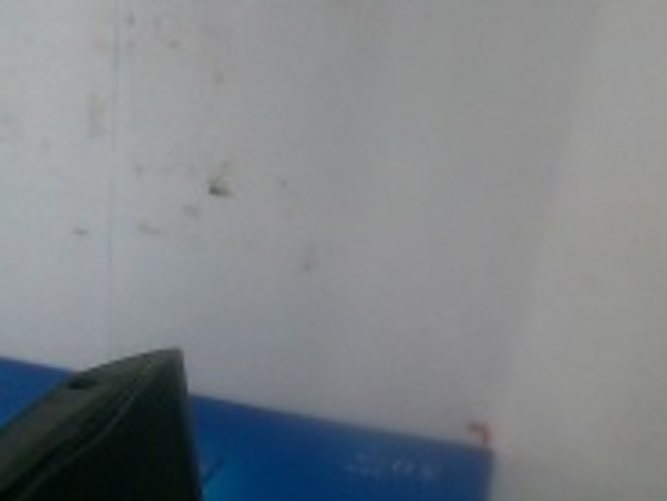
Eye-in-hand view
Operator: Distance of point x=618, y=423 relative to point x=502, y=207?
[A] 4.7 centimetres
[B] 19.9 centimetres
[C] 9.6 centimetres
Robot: [C] 9.6 centimetres
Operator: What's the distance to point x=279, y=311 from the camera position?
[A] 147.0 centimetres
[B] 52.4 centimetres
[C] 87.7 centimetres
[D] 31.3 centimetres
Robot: [D] 31.3 centimetres
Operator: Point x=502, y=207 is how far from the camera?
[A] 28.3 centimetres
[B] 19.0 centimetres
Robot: [A] 28.3 centimetres
